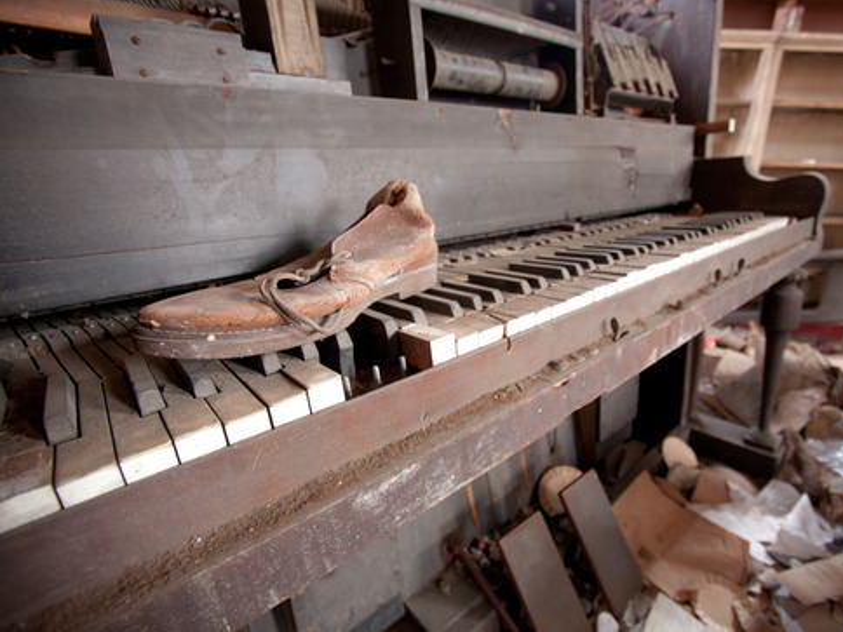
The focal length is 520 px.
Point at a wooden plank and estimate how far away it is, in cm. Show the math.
Location: (603, 542)
Edge pixels: (579, 479), (626, 608)
Size in pixels = √((626 - 579)² + (608 - 479)²) = 137 px
Actual size ≈ 27.7 cm
Depth = focal length × actual size / size in pixels = 520 × 27.7 / 137 = 105.1 cm
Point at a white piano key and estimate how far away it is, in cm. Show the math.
Location: (87, 453)
Edge pixels: (80, 502), (98, 382)
Size in pixels = √((98 - 80)² + (502 - 382)²) = 121 px
Actual size ≈ 7.9 cm
Depth = focal length × actual size / size in pixels = 520 × 7.9 / 121 = 34.0 cm
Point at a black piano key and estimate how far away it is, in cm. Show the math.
Location: (60, 410)
Edge pixels: (60, 373), (60, 443)
Size in pixels = 443 - 373 = 70 px
Actual size ≈ 5.0 cm
Depth = focal length × actual size / size in pixels = 520 × 5.0 / 70 = 37.1 cm
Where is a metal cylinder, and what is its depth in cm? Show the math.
Location: (490, 77)
Edge pixels: (427, 65), (561, 89)
Size in pixels = √((561 - 427)² + (89 - 65)²) = 136 px
Actual size ≈ 24.8 cm
Depth = focal length × actual size / size in pixels = 520 × 24.8 / 136 = 94.8 cm
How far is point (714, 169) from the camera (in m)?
1.362
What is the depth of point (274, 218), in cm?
64.1
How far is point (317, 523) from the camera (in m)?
0.398
